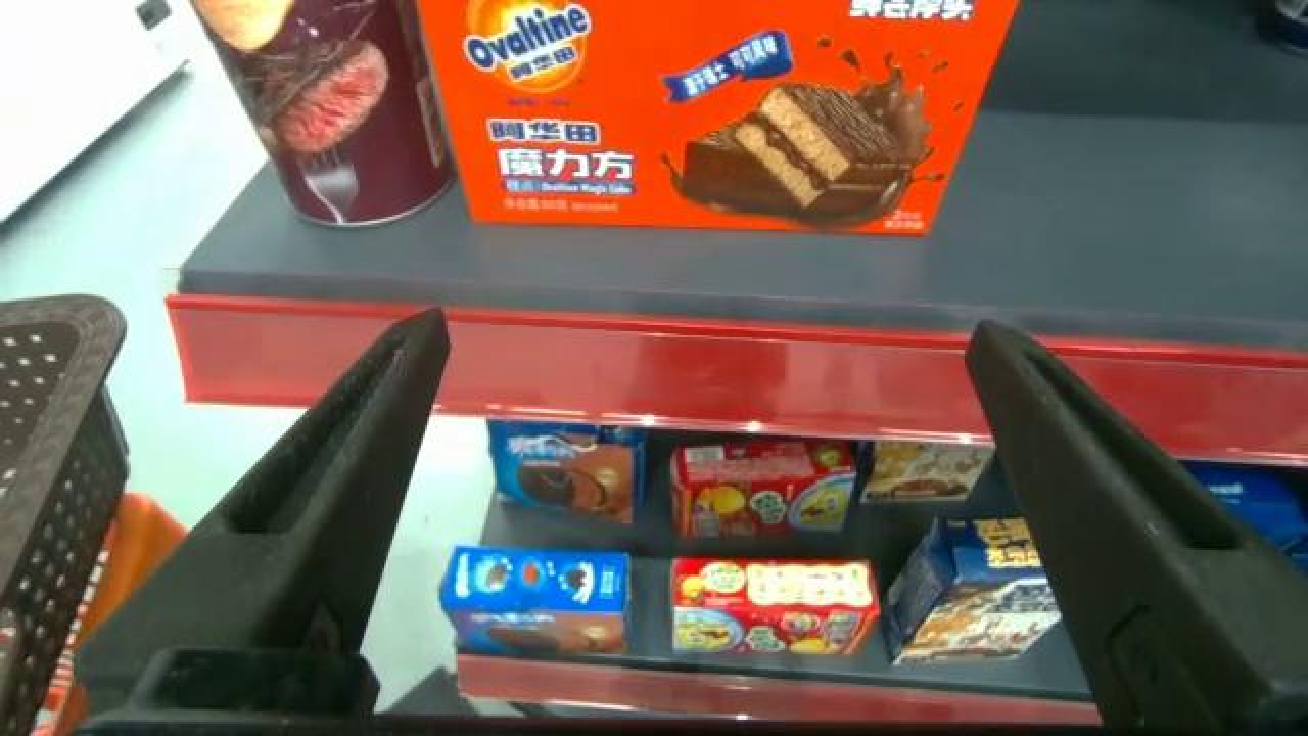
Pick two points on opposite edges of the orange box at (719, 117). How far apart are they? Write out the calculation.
True size ≈ 16.8 cm
Opposite edges: (448, 117), (971, 117)
Size in pixels = 971 − 448 = 523 px
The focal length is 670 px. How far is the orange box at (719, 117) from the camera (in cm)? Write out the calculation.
Distance from the camera = focal length × true size ÷ size in pixels = 670 × 16.8 ÷ 523 = 21.5 cm
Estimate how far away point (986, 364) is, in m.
0.122
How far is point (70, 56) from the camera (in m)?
1.713
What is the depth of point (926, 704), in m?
0.516
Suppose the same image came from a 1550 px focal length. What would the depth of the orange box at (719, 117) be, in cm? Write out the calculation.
Distance from the camera = focal length × true size ÷ size in pixels = 1550 × 16.8 ÷ 523 = 49.8 cm
